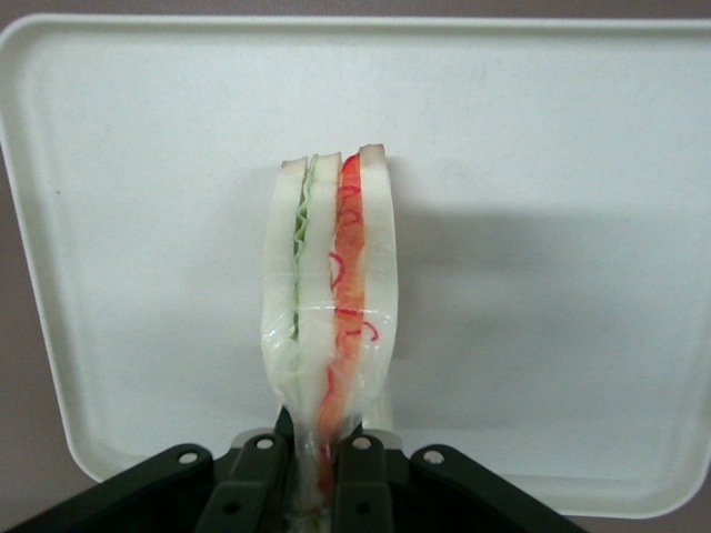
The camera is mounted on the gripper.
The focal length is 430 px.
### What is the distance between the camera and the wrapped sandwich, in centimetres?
13.8

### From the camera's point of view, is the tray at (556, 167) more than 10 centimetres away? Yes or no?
yes

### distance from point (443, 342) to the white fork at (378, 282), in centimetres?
no white fork in this image

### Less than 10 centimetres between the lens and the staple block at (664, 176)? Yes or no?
can't see any staple block

